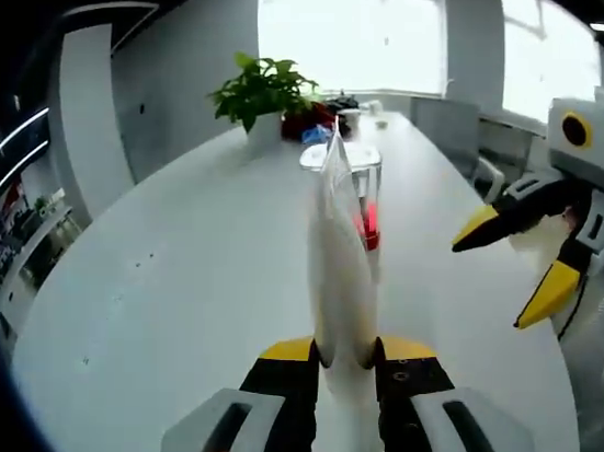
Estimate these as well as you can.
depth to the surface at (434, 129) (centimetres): 108.7
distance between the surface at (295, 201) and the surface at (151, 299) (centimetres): 29.8
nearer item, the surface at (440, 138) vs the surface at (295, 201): surface at (295, 201)
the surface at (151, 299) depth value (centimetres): 26.9
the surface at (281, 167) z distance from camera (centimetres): 60.3
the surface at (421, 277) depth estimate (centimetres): 23.9
